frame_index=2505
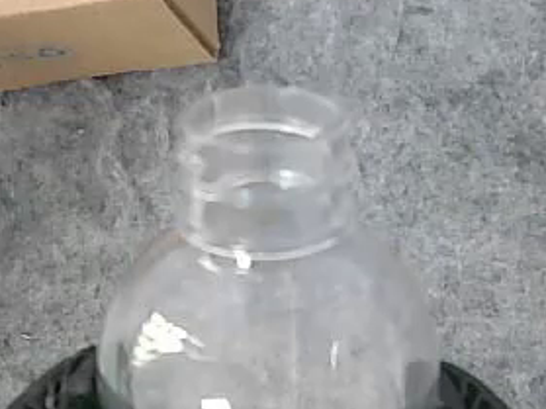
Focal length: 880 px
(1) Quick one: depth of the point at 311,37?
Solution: 25.8 centimetres.
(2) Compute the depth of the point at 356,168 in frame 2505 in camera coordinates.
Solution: 24.7 centimetres.
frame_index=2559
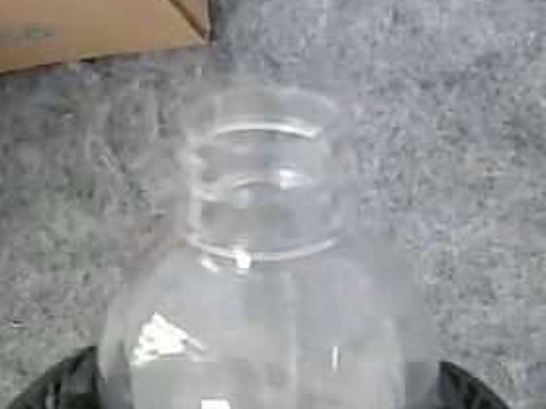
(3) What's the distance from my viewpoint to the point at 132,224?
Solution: 25.2 centimetres.
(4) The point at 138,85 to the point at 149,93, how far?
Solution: 0.4 centimetres.
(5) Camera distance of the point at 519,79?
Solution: 23.7 centimetres.
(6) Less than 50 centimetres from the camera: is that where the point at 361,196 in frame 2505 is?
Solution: Yes.
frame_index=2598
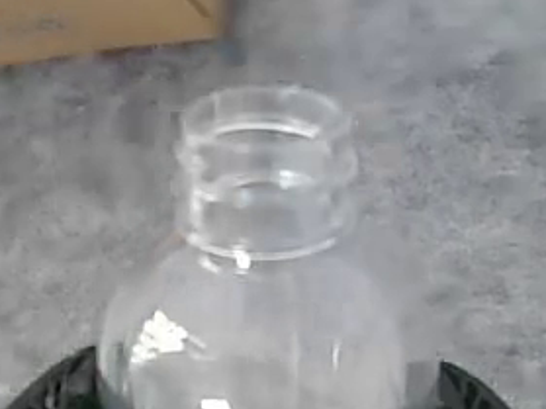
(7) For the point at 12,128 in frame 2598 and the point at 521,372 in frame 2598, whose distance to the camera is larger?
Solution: The point at 12,128 in frame 2598.
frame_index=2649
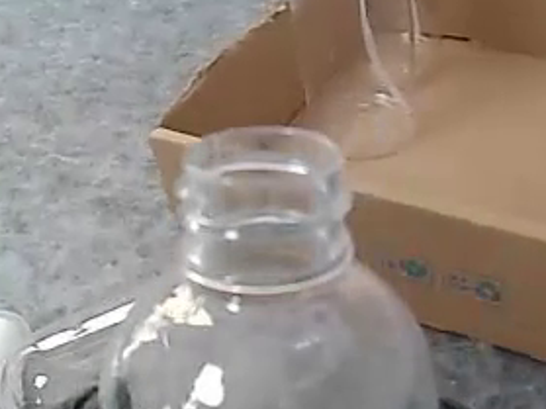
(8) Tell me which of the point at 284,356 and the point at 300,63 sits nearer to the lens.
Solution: The point at 284,356.
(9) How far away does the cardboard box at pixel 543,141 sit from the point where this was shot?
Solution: 32.8 centimetres.
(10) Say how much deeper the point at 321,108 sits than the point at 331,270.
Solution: 24.5 centimetres.
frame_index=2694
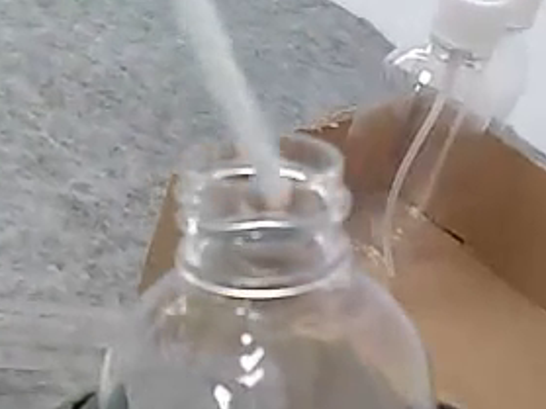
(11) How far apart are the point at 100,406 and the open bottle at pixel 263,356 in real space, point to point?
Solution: 2.4 centimetres.
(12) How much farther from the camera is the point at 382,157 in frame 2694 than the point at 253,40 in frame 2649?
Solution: 6.0 centimetres.
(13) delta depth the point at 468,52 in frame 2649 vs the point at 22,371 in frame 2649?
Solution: 9.0 centimetres.
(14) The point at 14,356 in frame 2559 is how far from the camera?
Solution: 25.4 centimetres.
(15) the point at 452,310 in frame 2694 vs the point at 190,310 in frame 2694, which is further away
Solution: The point at 452,310 in frame 2694.
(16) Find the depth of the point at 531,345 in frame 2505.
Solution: 22.8 centimetres.
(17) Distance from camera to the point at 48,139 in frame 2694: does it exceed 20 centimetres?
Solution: Yes.
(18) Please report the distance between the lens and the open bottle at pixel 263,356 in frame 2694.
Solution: 11.6 centimetres.
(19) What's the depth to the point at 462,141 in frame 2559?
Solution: 23.7 centimetres.
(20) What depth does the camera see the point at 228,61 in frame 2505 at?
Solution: 26.2 centimetres.
